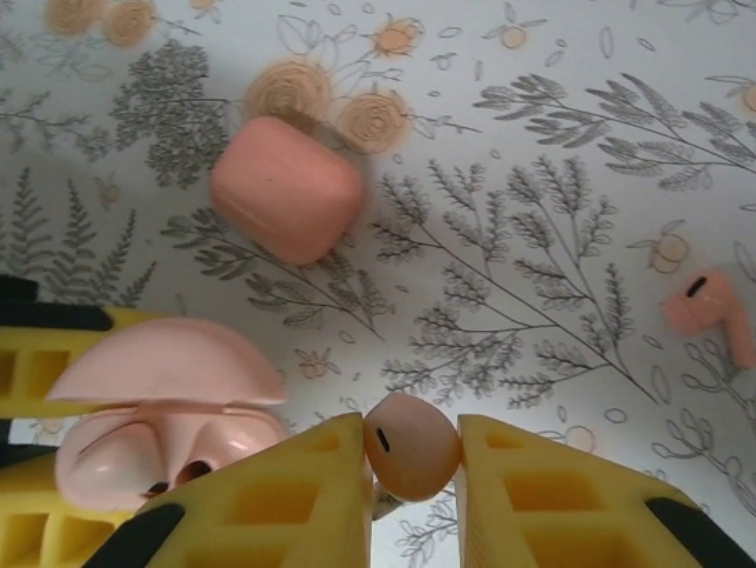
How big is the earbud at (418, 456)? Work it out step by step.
Physical span ≈ 1.6 cm
Opposite edges: (372, 410), (446, 484)
Span in the image = √((446 − 372)² + (484 − 410)²) = 105 px
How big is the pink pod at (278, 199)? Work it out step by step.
Physical span ≈ 4.3 cm
Opposite edges: (252, 237), (319, 143)
Span in the image = √((319 − 252)² + (237 − 143)²) = 115 px
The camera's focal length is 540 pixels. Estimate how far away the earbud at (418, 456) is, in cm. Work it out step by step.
Distance = focal length × physical span ÷ span in the image = 540 × 1.6 ÷ 105 = 8.2 cm
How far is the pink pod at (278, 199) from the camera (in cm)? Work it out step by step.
Distance = focal length × physical span ÷ span in the image = 540 × 4.3 ÷ 115 = 20.2 cm
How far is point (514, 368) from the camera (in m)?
0.181
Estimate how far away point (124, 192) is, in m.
0.242
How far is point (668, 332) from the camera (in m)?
0.172
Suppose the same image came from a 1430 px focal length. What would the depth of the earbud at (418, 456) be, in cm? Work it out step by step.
Distance = focal length × physical span ÷ span in the image = 1430 × 1.6 ÷ 105 = 21.8 cm
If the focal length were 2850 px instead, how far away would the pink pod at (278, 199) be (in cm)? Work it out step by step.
Distance = focal length × physical span ÷ span in the image = 2850 × 4.3 ÷ 115 = 106.6 cm
